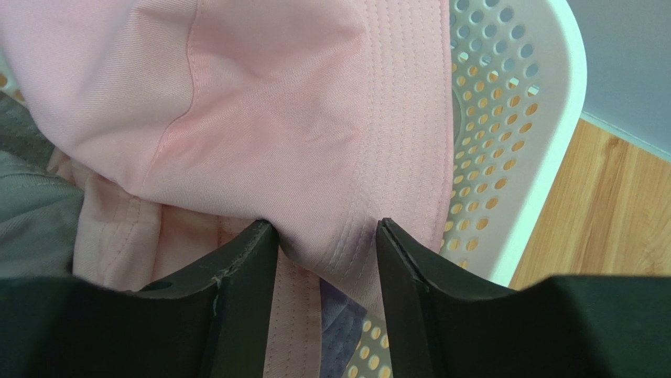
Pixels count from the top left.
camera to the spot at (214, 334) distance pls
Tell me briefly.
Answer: It's about 0.066 m away.
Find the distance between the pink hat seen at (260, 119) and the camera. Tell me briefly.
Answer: The depth is 0.141 m.
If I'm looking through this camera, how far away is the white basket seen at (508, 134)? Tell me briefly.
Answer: 0.175 m from the camera.
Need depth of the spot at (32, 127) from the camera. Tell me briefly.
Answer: It's roughly 0.152 m from the lens.
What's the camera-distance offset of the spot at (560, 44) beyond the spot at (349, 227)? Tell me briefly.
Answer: I'd say 0.035 m.
